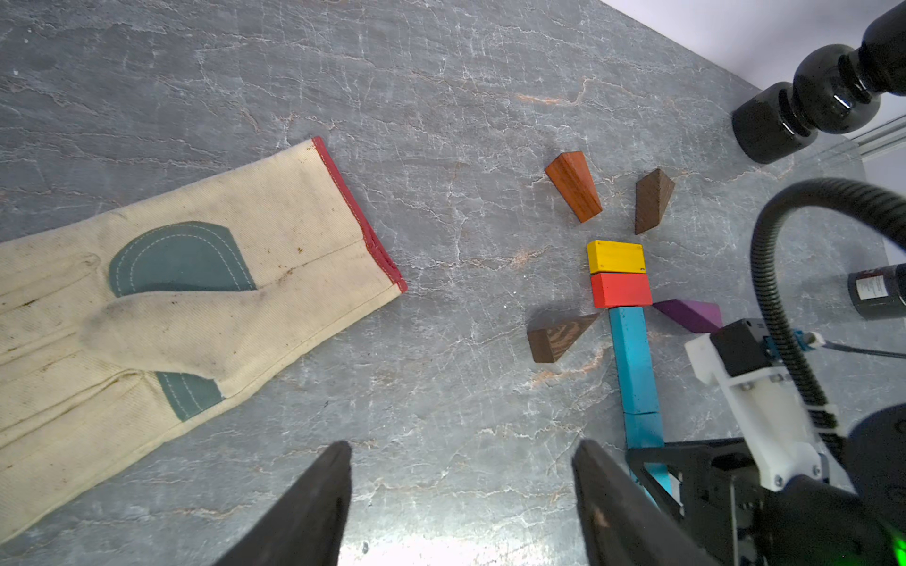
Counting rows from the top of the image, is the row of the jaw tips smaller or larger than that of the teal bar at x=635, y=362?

larger

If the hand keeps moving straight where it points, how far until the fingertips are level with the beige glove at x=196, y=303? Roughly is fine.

10 cm

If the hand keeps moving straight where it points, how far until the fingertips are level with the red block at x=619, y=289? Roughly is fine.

21 cm

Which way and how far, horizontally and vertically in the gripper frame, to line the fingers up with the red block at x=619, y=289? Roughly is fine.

16 cm right; 6 cm down

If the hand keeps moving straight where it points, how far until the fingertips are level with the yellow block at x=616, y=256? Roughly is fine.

23 cm

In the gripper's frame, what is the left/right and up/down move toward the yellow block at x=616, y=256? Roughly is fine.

16 cm right; 4 cm down

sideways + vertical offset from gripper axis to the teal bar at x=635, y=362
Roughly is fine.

16 cm right; 11 cm down

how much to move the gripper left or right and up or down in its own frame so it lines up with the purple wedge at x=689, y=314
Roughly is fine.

24 cm right; 9 cm down

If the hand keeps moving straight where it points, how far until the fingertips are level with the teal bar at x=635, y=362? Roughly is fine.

17 cm

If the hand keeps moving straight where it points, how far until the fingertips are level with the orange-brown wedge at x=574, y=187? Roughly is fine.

25 cm

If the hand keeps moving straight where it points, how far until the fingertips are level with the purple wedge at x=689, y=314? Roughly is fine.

21 cm

